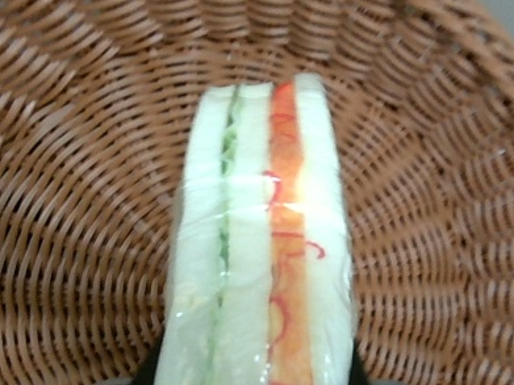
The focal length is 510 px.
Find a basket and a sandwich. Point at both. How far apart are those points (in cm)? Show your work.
Basket: pixel (466, 199), depth ≈ 22.5 cm
Sandwich: pixel (255, 304), depth ≈ 12.6 cm
Gap across the image ≈ 8.8 cm
Depth gap = 22.5 - 12.6 = 9.9 cm
Total distance = √(gap across the image² + depth gap²) = √(8.8² + 9.9²) = 13.2 cm
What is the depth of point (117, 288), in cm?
21.4
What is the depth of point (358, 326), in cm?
22.5
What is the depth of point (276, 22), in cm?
21.1
